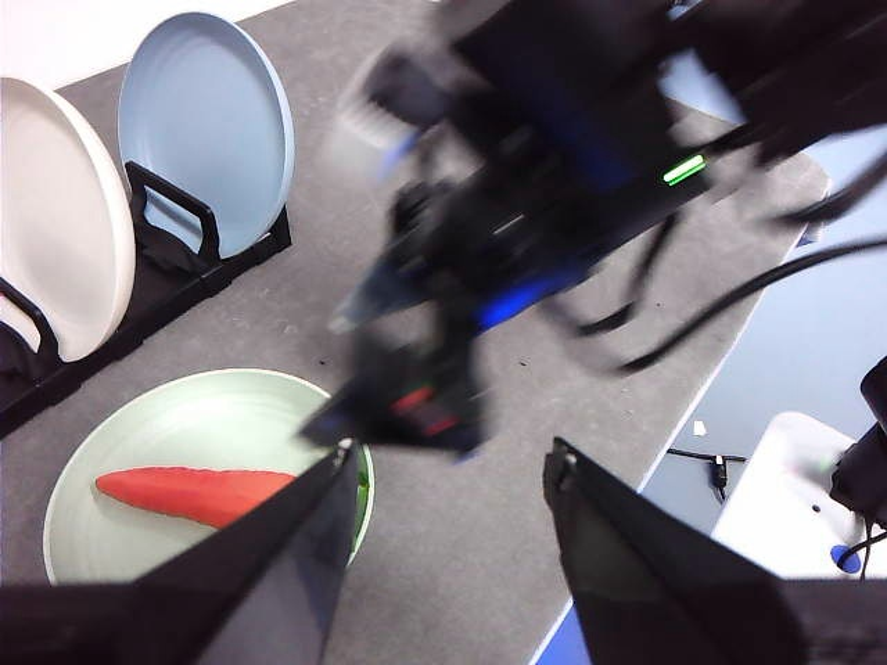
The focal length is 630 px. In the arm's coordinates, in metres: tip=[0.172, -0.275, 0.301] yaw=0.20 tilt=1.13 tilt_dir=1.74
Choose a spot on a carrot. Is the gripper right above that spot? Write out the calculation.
Carrot: at (194, 491)
Going straight down, the gripper lands: below the image
Gap right in the image ≈ -0.145 m
Gap up in the image ≈ 0.132 m
Image right, in the arm's axes = (cos(yaw), sin(yaw)) = (cos(0.20), sin(0.20)) = (0.980, 0.199)
Image up, in the arm's axes = (-sin(yaw), cos(yaw)) = (-0.199, 0.980)
Move = gap right × image right + gap up × image up = -0.145 × (0.980, 0.199) + 0.132 × (-0.199, 0.980) = (-0.168, 0.101) m
Target = tip + move = (0.172, -0.275) + (-0.168, 0.101) = (0.004, -0.174) m
Length of the move = √((-0.168)² + 0.101²) = 0.196 m
Lined up (within 0.02 m)? 0.196 ≥ 0.02, so no
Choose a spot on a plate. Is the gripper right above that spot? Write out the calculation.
Plate: at (208, 417)
Going straight down, the gripper lands: below the image
Gap right in the image ≈ -0.158 m
Gap up in the image ≈ 0.201 m
Image right, in the arm's axes = (cos(yaw), sin(yaw)) = (cos(0.20), sin(0.20)) = (0.980, 0.199)
Image up, in the arm's axes = (-sin(yaw), cos(yaw)) = (-0.199, 0.980)
Move = gap right × image right + gap up × image up = -0.158 × (0.980, 0.199) + 0.201 × (-0.199, 0.980) = (-0.195, 0.166) m
Target = tip + move = (0.172, -0.275) + (-0.195, 0.166) = (-0.023, -0.109) m
Length of the move = √((-0.195)² + 0.166²) = 0.256 m
Lined up (within 0.02 m)? 0.256 ≥ 0.02, so no
